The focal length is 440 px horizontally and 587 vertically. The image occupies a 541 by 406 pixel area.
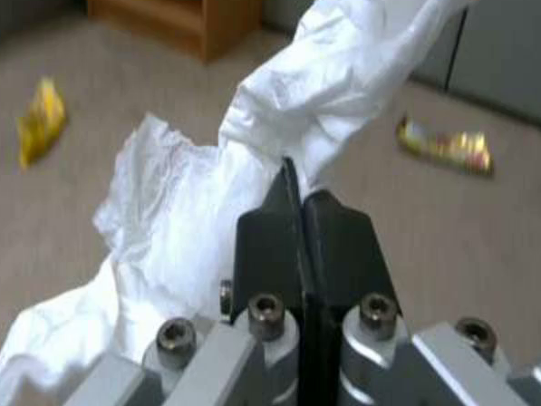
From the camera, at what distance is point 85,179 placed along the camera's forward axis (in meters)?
0.758

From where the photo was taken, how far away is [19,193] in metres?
0.713

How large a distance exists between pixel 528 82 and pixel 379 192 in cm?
54.6

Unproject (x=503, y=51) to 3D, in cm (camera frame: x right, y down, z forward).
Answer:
(56.0, -27.4, 106.8)

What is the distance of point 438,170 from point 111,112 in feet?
2.181

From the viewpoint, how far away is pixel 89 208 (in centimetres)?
70.5

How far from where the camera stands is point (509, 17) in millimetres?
1038

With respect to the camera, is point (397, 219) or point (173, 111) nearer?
point (397, 219)

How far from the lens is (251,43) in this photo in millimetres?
1239

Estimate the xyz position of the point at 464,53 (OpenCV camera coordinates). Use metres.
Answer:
(0.485, -0.281, 1.113)

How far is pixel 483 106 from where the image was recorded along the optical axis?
42.53 inches

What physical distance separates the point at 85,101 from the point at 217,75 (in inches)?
12.10

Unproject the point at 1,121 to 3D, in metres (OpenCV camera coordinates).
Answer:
(-0.529, -0.119, 0.850)

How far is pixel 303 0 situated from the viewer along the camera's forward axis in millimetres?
1267

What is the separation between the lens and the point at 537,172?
89.8 centimetres

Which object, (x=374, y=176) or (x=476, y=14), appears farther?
(x=476, y=14)

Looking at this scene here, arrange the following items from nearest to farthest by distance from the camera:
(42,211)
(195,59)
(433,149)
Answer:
(42,211) < (433,149) < (195,59)

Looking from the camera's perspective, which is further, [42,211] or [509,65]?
[509,65]

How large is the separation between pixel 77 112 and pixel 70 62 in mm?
200

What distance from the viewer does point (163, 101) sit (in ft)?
3.167

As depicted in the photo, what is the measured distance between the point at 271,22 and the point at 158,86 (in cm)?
48.0

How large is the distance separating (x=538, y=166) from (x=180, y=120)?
0.746 metres

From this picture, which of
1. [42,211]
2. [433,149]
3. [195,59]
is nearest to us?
[42,211]
